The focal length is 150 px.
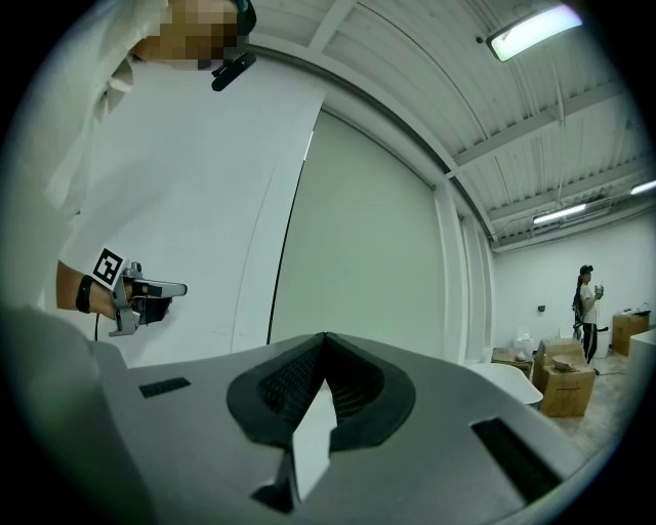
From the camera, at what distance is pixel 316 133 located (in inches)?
34.43

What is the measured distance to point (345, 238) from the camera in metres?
0.814

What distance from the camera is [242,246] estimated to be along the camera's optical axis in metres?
0.412

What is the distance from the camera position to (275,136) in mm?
524

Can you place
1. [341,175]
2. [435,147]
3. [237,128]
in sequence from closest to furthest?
[237,128]
[341,175]
[435,147]

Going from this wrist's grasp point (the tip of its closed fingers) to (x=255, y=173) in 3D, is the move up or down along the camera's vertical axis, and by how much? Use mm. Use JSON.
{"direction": "up", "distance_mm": 351}

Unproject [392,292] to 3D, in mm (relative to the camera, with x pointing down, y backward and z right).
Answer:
(203, -920, 404)

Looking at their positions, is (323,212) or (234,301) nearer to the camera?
(234,301)

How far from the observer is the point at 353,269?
799 millimetres

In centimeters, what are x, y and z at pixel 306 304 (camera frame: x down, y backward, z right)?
(18.5, -63.8, -8.7)

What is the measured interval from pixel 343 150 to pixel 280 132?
1.912 feet

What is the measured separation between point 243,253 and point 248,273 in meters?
0.058

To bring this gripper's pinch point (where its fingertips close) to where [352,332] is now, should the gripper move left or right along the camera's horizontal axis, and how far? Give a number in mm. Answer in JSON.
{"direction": "right", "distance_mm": 128}

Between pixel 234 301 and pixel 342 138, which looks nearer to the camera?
pixel 234 301

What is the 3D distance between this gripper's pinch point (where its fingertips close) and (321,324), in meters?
0.591

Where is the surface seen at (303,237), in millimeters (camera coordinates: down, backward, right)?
(-105, -696, -108)

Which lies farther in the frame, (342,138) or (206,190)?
(342,138)

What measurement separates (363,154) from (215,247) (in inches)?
47.53

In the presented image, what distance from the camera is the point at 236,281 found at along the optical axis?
38.8 centimetres

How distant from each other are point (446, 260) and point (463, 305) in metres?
0.475

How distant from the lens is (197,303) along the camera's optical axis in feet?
1.078

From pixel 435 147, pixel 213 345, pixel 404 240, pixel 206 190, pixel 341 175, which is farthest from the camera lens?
pixel 435 147

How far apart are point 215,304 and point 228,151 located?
0.512 meters

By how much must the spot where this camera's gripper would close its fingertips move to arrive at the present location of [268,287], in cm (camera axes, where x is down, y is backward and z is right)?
(2.5, -31.7, -16.3)

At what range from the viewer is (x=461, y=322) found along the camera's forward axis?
44.50 inches

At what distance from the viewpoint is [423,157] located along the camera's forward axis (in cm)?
130.8

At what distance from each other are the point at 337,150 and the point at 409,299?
3.788 feet
